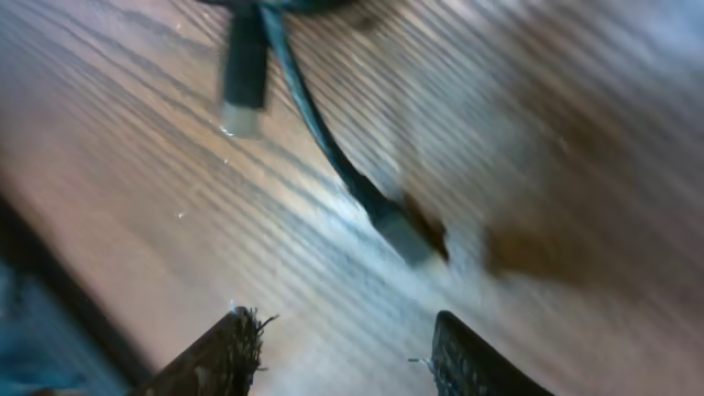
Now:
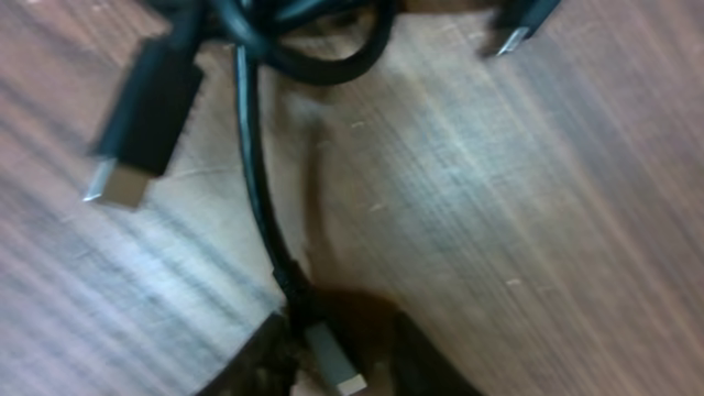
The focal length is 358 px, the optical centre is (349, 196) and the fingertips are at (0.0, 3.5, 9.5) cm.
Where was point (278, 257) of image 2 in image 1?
[347, 172]
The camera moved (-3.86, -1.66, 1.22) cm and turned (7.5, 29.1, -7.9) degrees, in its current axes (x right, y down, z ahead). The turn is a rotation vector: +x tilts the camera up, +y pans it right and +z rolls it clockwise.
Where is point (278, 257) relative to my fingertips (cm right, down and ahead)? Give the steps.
In image 1: (347, 172)
Lens distortion: small
Without the rotation = (347, 172) rotated by (-7.5, -29.1, 7.9) degrees = (148, 206)
Shift in x = 148 - 278 = -130 px
Pixels from centre = 148 - 349 = -201 px
Depth = (focal length × move right - pixels from centre × move ahead) / shift = (358 × (-3.86) - (-201) × 1.22) / (-130) = (-1381.88 - (-245.22)) / (-130) = -1136.66 / (-130) = 8.7 cm
Right of the camera = (x - centre x) × depth / focal length = (278 - 349) × 8.7 / 358 = -1.7 cm
Down from the camera = (y - centre y) × depth / focal length = (257 - 196) × 8.7 / 358 = 1.5 cm
Offset = (right, down, depth) - fingertips = (-1.7, 1.5, 8.7) - (0.0, 3.5, 9.5) = (-1.7, -2.0, -0.8) cm
Between the fingers? no
